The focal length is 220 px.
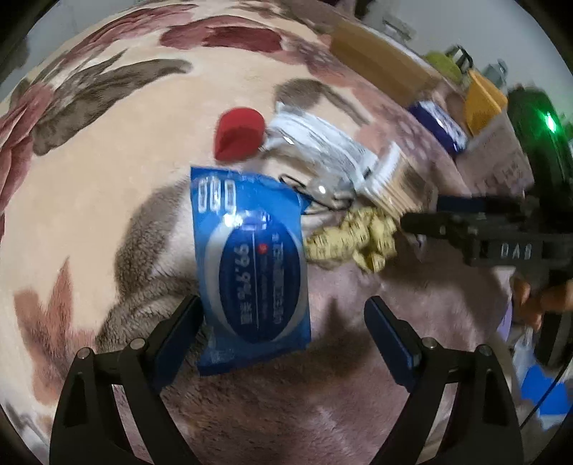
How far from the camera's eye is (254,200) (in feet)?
0.35

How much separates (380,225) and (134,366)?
0.16 metres

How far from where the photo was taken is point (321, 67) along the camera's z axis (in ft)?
0.75

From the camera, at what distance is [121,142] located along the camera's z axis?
0.15 m

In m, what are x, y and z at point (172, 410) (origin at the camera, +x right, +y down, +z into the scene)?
(-0.078, 0.119, 0.102)

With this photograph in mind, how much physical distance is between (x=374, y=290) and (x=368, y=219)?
0.06m

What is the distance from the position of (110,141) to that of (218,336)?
20.8cm

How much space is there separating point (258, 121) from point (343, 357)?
0.604ft

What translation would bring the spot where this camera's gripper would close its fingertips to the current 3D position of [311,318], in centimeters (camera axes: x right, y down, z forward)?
(1.8, 2.3, 1.9)

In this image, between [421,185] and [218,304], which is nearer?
[218,304]

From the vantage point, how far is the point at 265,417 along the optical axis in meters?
0.12

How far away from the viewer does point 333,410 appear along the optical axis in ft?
0.41

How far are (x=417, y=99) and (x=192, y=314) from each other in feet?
1.22

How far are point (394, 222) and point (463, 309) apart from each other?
0.393 feet

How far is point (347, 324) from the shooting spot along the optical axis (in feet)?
0.50

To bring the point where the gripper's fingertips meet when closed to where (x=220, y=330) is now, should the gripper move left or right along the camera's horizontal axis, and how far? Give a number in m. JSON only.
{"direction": "left", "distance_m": 0.032}

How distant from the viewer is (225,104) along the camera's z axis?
17.2 cm

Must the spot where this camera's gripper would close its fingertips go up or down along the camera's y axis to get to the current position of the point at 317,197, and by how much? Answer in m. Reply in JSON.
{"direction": "up", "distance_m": 0.066}

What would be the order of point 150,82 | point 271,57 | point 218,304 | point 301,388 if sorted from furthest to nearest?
point 271,57, point 150,82, point 301,388, point 218,304

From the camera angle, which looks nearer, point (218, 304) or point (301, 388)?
point (218, 304)

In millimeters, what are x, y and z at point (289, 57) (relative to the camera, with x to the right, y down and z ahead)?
(5, -244, 222)

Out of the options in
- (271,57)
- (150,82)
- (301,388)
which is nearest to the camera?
(301,388)

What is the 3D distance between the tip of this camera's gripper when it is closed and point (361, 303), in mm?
67

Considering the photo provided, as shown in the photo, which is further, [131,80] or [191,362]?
[131,80]

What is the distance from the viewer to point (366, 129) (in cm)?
20.1

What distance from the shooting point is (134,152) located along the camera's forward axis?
0.15 m

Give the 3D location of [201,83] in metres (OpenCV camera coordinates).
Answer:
(-0.088, -0.161, 0.174)
